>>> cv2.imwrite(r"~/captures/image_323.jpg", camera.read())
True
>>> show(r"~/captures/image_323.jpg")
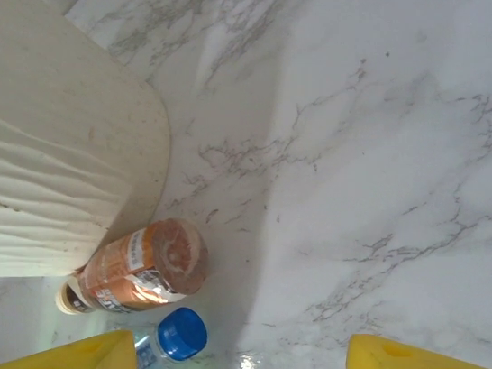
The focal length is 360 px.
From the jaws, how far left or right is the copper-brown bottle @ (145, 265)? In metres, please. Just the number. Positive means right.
-0.062
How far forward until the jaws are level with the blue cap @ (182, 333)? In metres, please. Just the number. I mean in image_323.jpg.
0.109
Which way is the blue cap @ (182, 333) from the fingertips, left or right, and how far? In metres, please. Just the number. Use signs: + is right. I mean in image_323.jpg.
-0.039
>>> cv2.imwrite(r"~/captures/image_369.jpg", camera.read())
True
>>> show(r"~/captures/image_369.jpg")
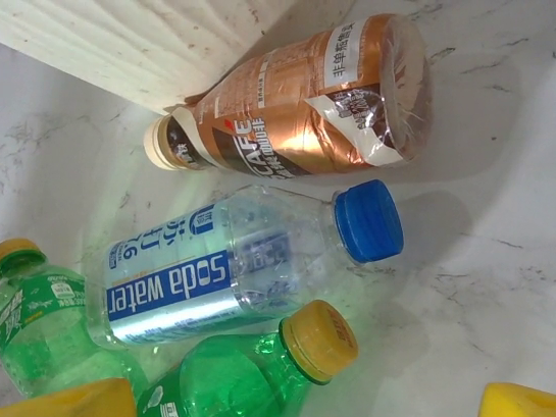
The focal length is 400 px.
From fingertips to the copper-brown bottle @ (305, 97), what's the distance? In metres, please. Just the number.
0.112
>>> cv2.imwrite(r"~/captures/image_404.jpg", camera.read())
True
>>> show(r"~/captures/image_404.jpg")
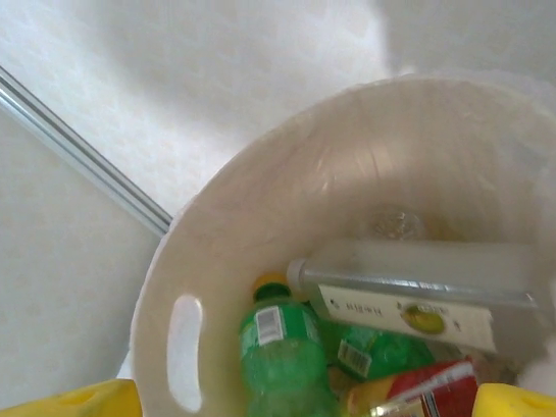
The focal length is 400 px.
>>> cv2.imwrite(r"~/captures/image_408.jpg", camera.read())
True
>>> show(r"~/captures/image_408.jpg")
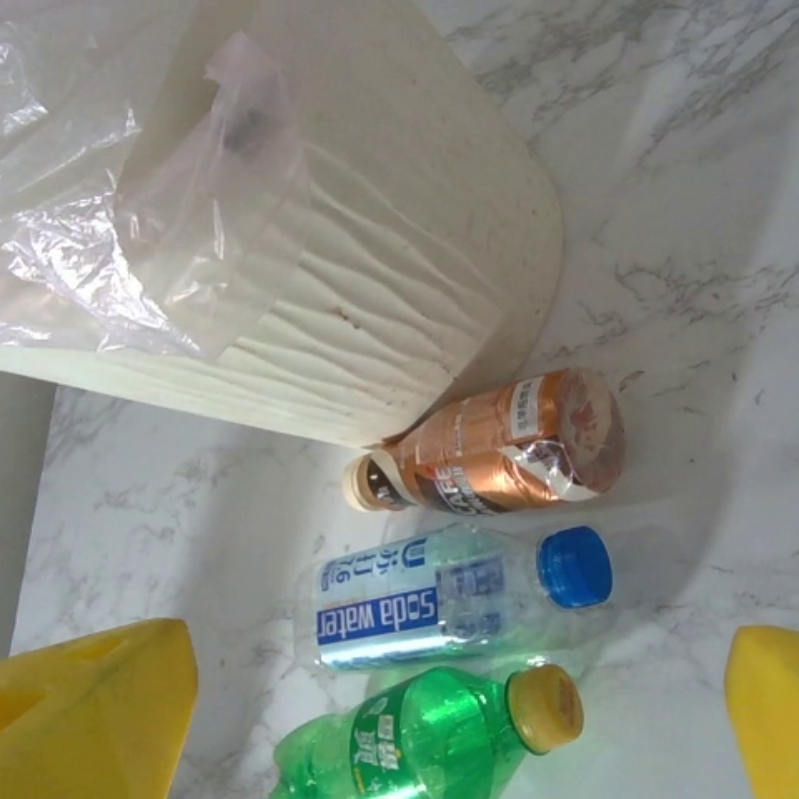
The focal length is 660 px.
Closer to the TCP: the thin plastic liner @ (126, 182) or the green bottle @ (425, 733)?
thin plastic liner
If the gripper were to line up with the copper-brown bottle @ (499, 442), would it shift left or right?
right
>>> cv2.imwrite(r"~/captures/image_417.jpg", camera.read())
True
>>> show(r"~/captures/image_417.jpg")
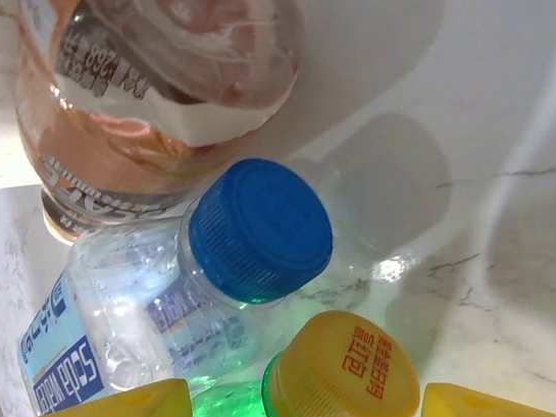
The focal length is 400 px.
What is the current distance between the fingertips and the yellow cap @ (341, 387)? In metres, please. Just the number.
0.015
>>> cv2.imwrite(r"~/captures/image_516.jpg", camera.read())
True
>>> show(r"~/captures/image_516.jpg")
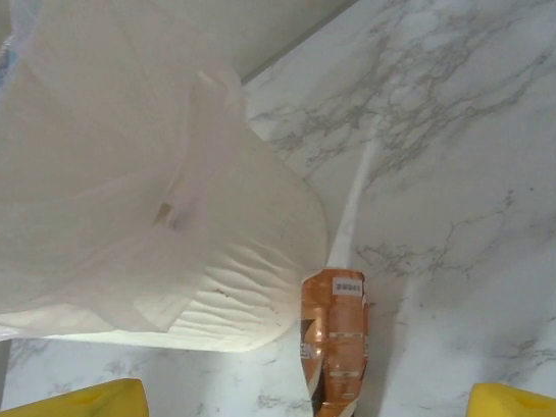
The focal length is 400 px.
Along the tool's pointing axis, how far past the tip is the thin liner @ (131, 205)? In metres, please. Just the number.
0.109
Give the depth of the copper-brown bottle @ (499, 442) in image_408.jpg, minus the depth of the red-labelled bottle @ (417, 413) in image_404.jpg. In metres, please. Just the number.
0.038
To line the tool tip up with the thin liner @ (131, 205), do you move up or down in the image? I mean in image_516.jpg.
up
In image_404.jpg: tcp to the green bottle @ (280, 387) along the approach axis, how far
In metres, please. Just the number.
0.119
